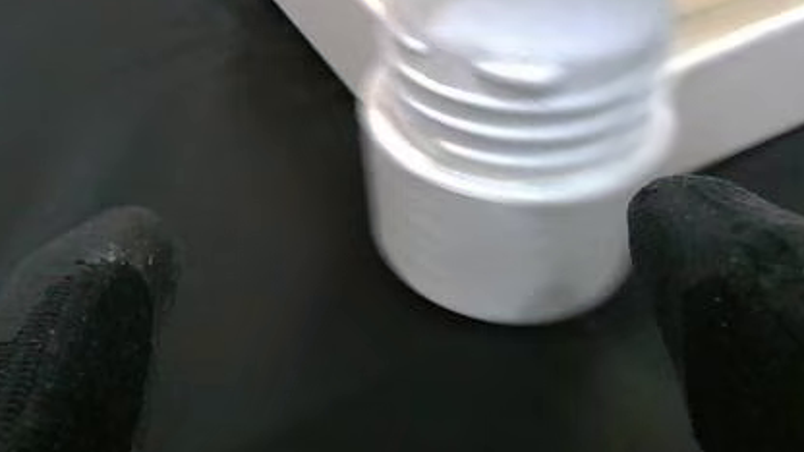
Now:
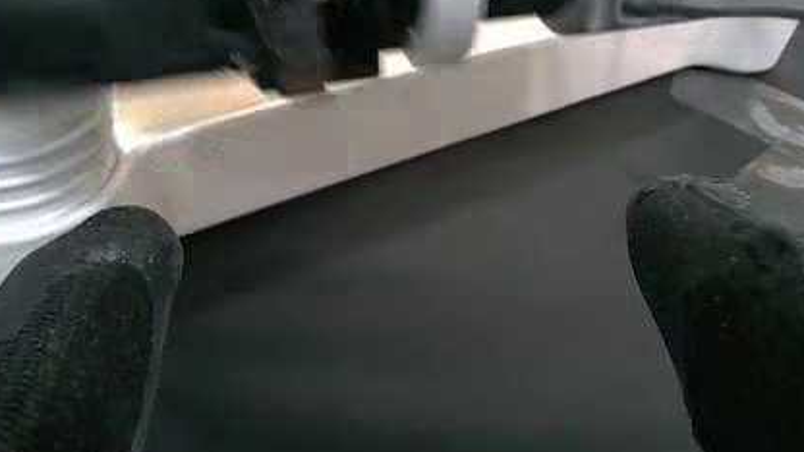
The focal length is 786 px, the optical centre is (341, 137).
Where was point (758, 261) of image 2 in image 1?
on the gripper
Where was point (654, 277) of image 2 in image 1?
on the gripper
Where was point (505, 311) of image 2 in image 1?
out of view
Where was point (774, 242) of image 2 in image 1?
on the gripper
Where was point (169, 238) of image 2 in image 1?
on the gripper
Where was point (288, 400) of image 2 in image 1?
out of view
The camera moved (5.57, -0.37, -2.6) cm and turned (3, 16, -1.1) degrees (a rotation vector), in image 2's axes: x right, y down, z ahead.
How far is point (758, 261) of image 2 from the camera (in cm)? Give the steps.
In image 1: it moves with the camera, so can't triangulate
Depth ≈ 7.4 cm
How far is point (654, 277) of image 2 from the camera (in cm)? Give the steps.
In image 1: it moves with the camera, so can't triangulate
Depth ≈ 9.3 cm
